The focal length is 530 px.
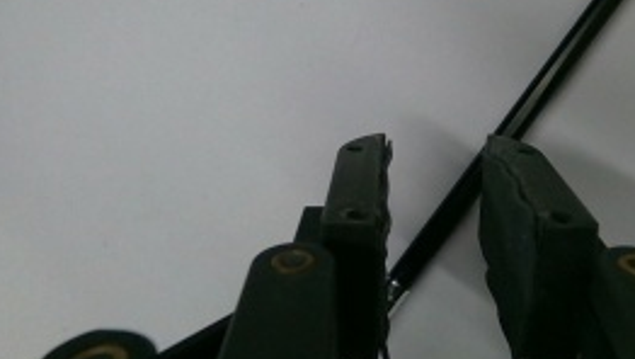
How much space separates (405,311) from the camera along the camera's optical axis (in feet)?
0.386

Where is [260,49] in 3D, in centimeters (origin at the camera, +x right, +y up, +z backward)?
(-1.5, 3.4, -14.0)

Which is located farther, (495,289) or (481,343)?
(481,343)

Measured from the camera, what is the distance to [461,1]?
0.123m

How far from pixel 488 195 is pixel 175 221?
8.4cm

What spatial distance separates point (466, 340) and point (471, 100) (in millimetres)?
53

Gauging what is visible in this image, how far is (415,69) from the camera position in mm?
124

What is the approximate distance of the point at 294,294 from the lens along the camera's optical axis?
0.063 metres

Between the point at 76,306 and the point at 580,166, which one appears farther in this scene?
the point at 76,306

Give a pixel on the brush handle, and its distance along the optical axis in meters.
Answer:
[582, 30], 0.111 meters

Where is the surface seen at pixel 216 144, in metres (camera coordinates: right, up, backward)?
(-0.025, 0.009, -0.140)

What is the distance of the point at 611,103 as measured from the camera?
10.8cm

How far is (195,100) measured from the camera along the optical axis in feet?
0.475

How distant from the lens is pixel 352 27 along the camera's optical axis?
0.132 meters

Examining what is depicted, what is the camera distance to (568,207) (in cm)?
6.8

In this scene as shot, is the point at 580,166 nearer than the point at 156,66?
Yes

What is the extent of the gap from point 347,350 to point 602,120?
7.6 centimetres
